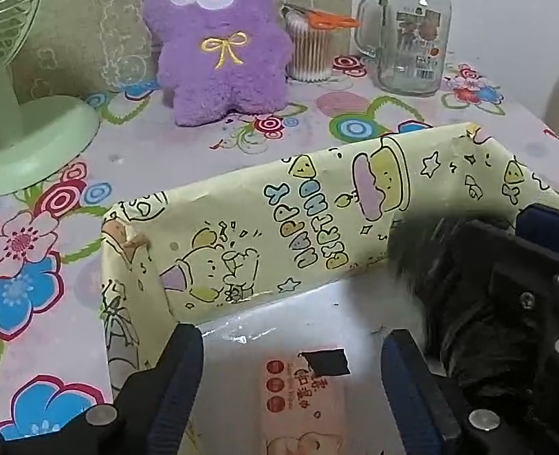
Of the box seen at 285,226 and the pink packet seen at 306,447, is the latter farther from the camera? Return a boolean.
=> False
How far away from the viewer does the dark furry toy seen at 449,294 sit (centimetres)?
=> ~12.6 cm
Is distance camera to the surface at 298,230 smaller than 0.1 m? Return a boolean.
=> False
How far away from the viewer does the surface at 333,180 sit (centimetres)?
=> ~19.7 cm
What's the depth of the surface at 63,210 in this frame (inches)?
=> ~12.8 in
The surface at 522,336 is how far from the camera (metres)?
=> ~0.097 m
